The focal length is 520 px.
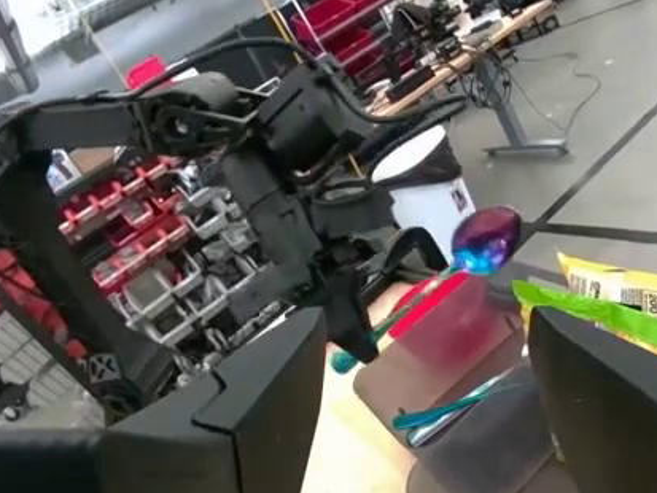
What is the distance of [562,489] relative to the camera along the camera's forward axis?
35.3 centimetres

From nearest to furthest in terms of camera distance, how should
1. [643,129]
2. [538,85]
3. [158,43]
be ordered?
[643,129] → [538,85] → [158,43]

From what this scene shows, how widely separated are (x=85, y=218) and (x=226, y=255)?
1.884 feet

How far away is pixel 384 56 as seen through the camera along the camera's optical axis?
294.3cm

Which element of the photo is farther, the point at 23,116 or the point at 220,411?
the point at 23,116

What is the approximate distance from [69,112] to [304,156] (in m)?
0.20

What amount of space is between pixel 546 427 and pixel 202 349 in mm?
2070

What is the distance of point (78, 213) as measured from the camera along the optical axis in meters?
2.12

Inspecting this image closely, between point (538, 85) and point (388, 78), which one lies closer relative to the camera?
point (388, 78)

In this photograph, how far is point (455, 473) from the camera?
0.35 m

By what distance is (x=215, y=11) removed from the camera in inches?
192.26

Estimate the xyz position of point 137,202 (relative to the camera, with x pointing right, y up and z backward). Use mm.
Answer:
(-779, 181, -2193)

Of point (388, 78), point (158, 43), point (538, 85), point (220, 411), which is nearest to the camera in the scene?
point (220, 411)

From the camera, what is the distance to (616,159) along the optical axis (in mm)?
2436

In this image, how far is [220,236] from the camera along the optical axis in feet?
7.54

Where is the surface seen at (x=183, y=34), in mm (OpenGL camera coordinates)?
(-1318, 1955, -4823)

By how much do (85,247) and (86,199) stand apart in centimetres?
20.1

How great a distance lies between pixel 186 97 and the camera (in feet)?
1.32

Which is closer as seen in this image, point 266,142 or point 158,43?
point 266,142

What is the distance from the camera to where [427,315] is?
493 mm

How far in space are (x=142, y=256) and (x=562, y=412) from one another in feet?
7.34

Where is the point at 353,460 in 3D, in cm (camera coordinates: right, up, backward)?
(2.6, -20.9, -50.5)

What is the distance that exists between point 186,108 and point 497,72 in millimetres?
2919
